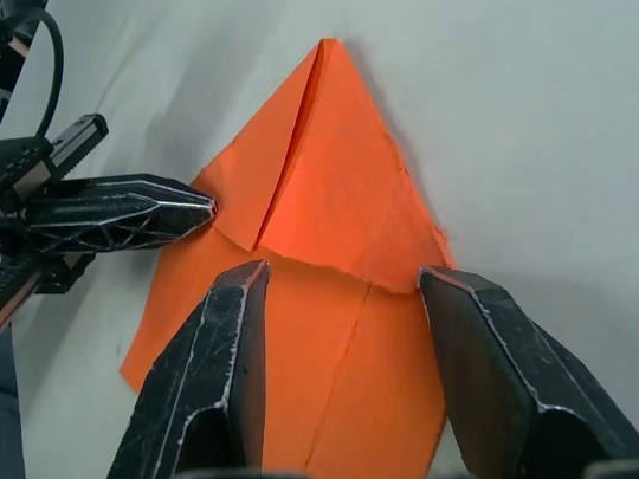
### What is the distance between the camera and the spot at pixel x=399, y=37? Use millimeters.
140 mm

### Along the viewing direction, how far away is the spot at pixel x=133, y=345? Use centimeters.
21.1 cm

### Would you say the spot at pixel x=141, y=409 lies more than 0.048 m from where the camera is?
Yes

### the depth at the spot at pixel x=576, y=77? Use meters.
0.101 m

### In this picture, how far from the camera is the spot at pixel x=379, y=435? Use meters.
0.115 m

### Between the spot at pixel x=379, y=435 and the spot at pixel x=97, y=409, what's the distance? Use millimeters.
167 mm

